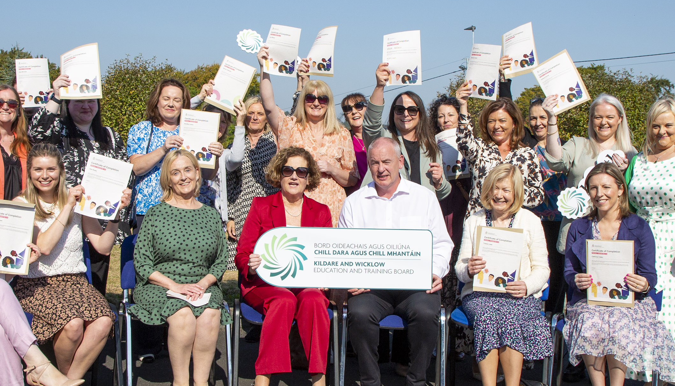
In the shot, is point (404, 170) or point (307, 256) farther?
point (404, 170)

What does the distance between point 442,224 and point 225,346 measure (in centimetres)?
168

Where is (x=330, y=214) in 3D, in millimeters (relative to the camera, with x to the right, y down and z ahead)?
(-47, 148, 5782)

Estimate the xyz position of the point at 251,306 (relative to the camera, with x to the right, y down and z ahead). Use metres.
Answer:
(-0.57, 0.75, 5.50)

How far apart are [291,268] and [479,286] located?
118 cm

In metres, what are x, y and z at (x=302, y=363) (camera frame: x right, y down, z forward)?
(-0.26, 1.27, 6.23)

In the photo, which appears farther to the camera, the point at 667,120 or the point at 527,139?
the point at 527,139

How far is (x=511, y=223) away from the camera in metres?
5.51

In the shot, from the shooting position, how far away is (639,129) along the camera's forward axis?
1067 inches

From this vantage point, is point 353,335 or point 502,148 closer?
point 353,335

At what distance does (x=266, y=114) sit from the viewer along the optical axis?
21.1ft

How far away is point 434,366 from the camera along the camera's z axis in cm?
645

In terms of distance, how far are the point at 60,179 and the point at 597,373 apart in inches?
137

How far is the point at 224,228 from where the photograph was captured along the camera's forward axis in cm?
574

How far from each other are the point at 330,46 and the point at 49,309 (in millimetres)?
2845

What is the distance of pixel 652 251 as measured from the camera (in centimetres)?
526

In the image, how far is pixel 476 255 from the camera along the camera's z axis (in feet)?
17.5

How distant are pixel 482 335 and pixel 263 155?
7.45 ft

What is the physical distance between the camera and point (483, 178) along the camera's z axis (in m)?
6.15

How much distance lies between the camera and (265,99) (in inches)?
249

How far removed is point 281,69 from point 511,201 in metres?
1.99
